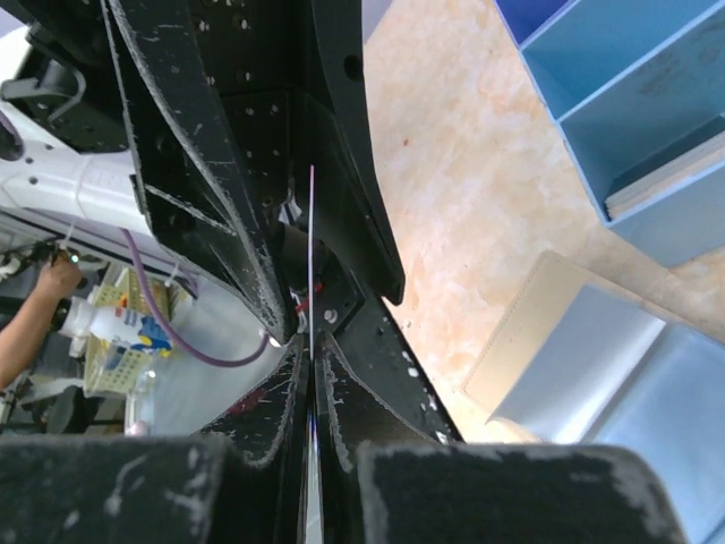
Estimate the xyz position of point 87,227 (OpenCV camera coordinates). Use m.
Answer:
(-0.416, -0.068, 0.713)

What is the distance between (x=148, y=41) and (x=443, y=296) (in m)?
0.302

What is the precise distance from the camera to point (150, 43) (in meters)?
0.132

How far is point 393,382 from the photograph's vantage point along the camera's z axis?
40.2 cm

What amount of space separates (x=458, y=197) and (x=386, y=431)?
36.3 cm

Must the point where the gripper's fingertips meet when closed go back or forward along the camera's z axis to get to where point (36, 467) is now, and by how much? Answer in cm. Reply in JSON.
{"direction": "back", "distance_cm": 11.8}

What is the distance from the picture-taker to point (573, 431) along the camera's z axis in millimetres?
278

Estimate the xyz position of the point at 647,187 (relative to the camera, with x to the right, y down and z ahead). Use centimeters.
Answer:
(12.6, -3.7, 22.6)

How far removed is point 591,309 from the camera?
0.829 ft

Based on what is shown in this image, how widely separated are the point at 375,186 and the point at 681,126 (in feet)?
0.708

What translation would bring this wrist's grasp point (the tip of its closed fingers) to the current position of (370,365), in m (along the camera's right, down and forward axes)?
(0.021, 0.060, 0.282)

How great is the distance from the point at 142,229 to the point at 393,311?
9.68 inches

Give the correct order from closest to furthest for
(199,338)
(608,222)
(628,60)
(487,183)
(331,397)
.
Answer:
(331,397), (608,222), (628,60), (487,183), (199,338)

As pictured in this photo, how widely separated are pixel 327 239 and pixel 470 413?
0.672 ft

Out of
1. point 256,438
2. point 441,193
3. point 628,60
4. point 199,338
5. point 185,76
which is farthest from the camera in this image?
point 199,338

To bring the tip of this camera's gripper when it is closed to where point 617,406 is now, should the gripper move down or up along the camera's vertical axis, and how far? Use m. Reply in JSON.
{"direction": "down", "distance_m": 0.048}

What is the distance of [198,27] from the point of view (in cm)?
15.5

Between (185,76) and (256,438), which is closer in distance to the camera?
(256,438)

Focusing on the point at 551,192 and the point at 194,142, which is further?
the point at 551,192

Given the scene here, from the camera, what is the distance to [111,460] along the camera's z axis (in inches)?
1.23

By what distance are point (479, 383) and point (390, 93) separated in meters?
0.369

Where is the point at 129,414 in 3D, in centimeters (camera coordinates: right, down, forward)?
(-41.1, 25.1, 83.4)

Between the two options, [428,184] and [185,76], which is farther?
[428,184]

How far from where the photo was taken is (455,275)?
0.393m

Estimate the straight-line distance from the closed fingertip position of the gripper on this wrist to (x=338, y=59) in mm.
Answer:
93

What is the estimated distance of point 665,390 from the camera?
247 millimetres

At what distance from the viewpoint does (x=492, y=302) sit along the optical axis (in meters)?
0.358
